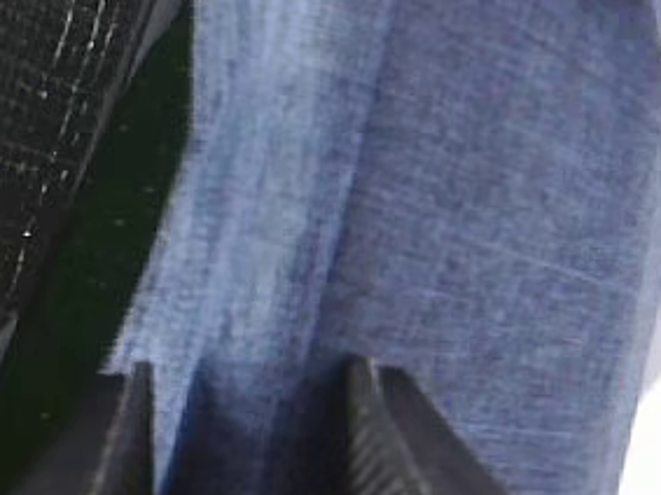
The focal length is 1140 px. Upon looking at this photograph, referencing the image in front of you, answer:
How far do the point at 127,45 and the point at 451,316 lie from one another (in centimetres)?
20.1

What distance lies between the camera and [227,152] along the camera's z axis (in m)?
0.115

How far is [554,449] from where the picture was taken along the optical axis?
0.143m

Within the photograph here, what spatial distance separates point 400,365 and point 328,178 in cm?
2.4

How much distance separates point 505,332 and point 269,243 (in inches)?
1.40

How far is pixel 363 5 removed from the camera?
0.359 feet

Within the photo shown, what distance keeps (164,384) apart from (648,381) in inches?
7.28

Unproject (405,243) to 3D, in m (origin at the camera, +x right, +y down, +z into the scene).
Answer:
(0.008, 0.000, 0.118)

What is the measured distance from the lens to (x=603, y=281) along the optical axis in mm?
144

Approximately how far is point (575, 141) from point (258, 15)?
42mm

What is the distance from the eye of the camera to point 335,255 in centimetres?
11.1

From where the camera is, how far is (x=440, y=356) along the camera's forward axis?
12.5 cm

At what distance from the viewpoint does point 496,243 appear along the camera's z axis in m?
0.128

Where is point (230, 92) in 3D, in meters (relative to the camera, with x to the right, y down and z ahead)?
(-0.010, -0.016, 0.116)

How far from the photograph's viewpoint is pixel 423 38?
117 millimetres

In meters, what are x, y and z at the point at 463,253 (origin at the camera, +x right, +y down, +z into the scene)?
(0.014, 0.001, 0.124)

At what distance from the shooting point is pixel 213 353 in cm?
11.0
